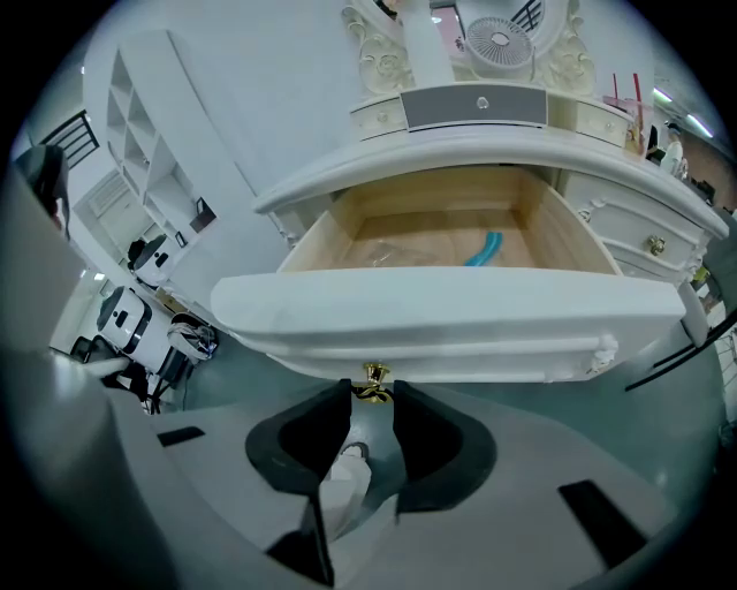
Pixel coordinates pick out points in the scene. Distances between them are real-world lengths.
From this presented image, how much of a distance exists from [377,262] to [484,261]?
140 mm

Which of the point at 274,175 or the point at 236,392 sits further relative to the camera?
the point at 236,392

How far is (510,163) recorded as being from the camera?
0.126 metres

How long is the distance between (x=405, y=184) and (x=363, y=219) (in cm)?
10.7

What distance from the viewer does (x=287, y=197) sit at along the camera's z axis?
0.230m

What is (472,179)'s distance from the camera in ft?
0.748

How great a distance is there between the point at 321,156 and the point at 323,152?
15mm

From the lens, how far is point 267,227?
846 mm

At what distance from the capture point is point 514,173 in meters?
0.195

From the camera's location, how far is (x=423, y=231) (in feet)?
0.851

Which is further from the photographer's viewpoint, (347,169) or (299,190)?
(299,190)

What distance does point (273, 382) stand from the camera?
90.7 centimetres

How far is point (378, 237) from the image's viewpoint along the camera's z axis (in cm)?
29.2

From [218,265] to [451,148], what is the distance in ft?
3.039

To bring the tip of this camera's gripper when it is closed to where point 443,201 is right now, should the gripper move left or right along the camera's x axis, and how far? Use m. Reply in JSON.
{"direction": "right", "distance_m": 0.137}

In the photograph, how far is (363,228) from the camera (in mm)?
320

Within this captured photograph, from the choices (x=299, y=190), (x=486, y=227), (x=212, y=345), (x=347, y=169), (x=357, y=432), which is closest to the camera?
(x=347, y=169)

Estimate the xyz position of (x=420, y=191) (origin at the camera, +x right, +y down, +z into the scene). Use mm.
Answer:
(88, -183, 272)

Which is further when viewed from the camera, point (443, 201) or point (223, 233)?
point (223, 233)

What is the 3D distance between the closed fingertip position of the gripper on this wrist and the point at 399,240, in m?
0.208

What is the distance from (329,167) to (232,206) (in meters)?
0.816

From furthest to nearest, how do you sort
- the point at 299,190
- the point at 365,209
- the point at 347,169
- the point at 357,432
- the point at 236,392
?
the point at 236,392
the point at 357,432
the point at 365,209
the point at 299,190
the point at 347,169

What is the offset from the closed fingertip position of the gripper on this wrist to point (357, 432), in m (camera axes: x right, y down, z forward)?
(-0.050, 0.527, 0.514)

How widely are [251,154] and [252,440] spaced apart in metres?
0.997

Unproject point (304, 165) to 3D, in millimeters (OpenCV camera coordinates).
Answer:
(-271, -534, 583)

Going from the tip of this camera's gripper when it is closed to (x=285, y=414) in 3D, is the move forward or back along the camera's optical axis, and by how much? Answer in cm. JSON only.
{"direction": "back", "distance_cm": 4.8}

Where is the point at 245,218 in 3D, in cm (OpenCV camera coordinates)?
(-63.3, -39.3, 72.1)
